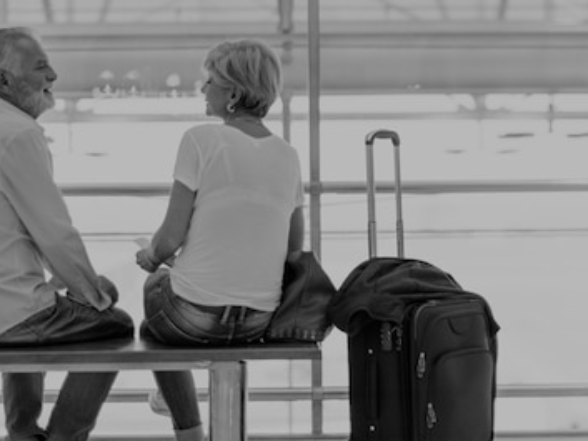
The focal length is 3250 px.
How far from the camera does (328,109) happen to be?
11596 millimetres

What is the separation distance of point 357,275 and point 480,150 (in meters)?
3.96

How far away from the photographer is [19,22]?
12.4m

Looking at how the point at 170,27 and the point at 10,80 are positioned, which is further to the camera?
the point at 170,27

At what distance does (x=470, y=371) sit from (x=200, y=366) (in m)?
0.73

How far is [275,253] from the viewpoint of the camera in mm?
8059

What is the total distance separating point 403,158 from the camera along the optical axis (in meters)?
11.9

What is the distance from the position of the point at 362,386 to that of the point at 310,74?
279 cm

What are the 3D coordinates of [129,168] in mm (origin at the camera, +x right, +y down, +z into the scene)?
(-582, -182, 11476)

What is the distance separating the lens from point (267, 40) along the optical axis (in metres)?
11.7

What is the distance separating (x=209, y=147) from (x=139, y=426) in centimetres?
347

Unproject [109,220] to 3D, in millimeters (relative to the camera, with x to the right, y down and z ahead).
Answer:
(-655, 0, 11535)

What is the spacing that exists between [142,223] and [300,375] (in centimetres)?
78

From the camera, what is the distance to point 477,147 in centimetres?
1207

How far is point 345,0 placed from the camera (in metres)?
12.3

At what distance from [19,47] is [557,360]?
490 centimetres

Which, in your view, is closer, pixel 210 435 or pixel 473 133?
pixel 210 435

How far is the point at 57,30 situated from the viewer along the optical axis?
40.0ft

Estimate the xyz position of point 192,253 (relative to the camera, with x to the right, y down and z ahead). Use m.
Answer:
(-0.25, 0.08, 8.00)

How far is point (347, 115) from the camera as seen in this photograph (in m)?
11.6

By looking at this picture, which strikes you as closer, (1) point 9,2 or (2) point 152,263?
(2) point 152,263
